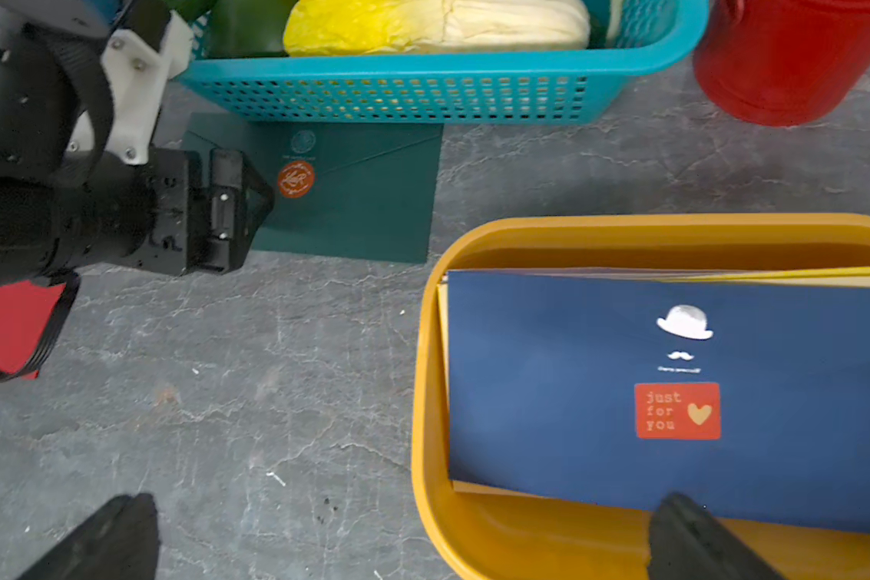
- how far left or right do the fingers have to go to be in line with the teal basket at [545, 96]
Use centimetres. Tell me briefly.
- For the teal basket at [545, 96]: 8.5 centimetres to the right.
- how far left or right do the fingers have to go to be in line with the green envelope at [350, 176]
Use centimetres. Tell me briefly.
- For the green envelope at [350, 176]: 4.0 centimetres to the left.
- What's the forward offset of the teal basket at [545, 96] from the fingertips along the tool axis? Use centimetres. Tell me briefly.
- The teal basket at [545, 96]: 25.0 centimetres.
- How far does the hand need to go straight ahead to be even with the green envelope at [350, 176]? Use centimetres. Tell me briefly.
- 29.9 centimetres from the fingertips.
